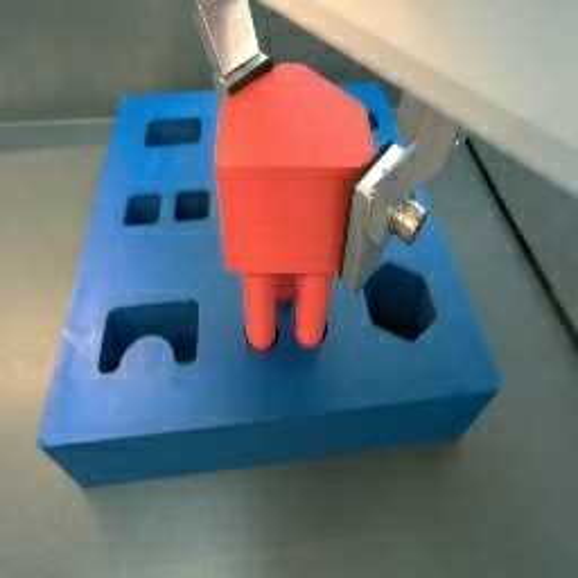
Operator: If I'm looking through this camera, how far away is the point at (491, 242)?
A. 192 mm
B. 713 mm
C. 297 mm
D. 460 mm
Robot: C.
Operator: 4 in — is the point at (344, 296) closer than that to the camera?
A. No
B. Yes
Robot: A.
